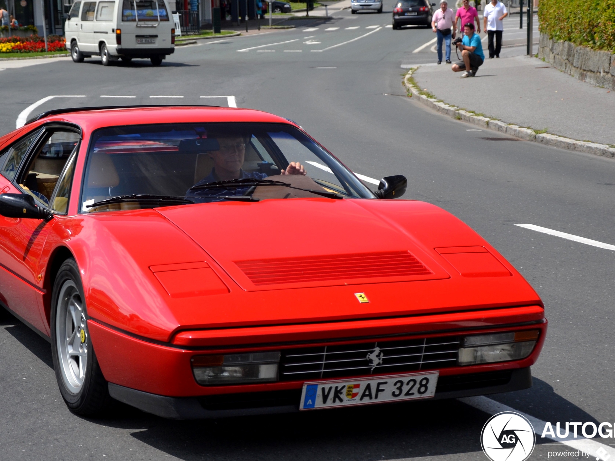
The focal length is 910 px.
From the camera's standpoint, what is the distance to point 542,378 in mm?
4469

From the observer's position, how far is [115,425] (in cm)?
381

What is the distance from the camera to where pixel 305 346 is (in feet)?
10.9

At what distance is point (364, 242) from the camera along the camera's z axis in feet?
12.9

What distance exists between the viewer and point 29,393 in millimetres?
4238

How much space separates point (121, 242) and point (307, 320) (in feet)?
2.98

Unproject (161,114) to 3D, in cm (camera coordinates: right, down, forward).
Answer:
(-79, -62, 491)

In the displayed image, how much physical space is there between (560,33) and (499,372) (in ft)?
66.2

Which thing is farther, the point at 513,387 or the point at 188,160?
the point at 188,160

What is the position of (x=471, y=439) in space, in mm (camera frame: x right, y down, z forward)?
(659, 842, 3697)

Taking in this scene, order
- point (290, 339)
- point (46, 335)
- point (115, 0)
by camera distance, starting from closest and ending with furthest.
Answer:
1. point (290, 339)
2. point (46, 335)
3. point (115, 0)

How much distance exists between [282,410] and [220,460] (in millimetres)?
309

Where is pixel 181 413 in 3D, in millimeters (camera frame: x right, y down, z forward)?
(-460, 671, 3331)

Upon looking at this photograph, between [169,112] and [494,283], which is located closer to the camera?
[494,283]

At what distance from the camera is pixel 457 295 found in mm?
3587

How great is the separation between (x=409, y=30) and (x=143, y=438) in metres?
47.9

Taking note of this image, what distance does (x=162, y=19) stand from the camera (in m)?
29.9

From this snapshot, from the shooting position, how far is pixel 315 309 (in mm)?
3369

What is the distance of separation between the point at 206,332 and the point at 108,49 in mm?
27865

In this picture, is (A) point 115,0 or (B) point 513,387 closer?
(B) point 513,387

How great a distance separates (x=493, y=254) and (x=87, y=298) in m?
1.76

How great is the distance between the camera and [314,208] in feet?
14.2

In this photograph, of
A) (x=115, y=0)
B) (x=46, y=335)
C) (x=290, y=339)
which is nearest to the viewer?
(x=290, y=339)
